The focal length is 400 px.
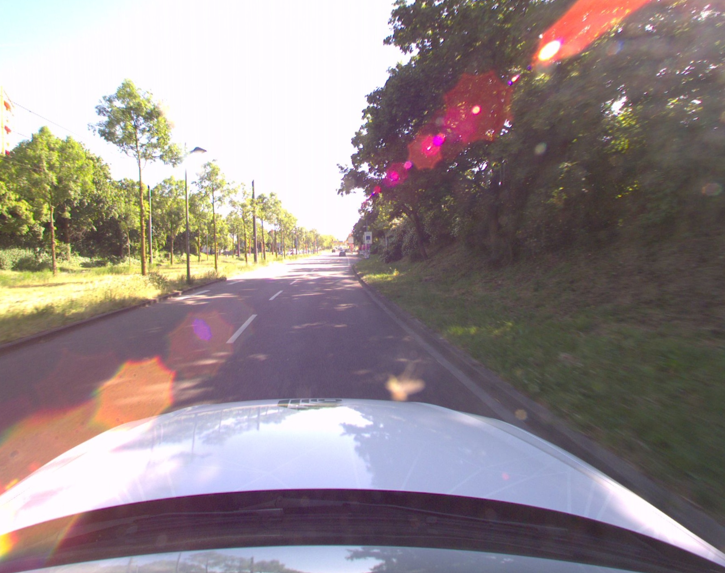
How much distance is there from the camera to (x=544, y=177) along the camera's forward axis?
955 cm

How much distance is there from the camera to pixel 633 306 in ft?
21.7

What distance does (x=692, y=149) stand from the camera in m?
7.74

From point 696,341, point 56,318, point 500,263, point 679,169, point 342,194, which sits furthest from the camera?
point 342,194

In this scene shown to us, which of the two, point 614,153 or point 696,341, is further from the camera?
point 614,153

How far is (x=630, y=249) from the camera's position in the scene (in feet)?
29.9

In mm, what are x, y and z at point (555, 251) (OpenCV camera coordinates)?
(5160, -1001, 11775)

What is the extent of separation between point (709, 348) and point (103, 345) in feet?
26.7

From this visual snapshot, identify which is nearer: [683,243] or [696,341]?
[696,341]

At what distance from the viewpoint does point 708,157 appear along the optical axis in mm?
7638

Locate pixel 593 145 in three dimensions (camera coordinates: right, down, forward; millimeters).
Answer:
(6124, -3827, 11471)

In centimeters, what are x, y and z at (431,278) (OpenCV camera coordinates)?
(260, -36, 1641)

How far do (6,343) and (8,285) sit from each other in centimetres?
1483

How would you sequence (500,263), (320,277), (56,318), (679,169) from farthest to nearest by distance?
(320,277) → (500,263) → (679,169) → (56,318)

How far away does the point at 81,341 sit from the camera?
6.45 m

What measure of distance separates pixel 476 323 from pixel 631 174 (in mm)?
5160

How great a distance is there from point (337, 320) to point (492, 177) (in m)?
7.33

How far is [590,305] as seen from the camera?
23.3 ft

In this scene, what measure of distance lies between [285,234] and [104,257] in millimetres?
25982

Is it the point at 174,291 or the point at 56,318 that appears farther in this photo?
the point at 174,291

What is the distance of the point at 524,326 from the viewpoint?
6722mm

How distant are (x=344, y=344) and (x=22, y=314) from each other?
6.90m

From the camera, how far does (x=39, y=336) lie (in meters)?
6.23
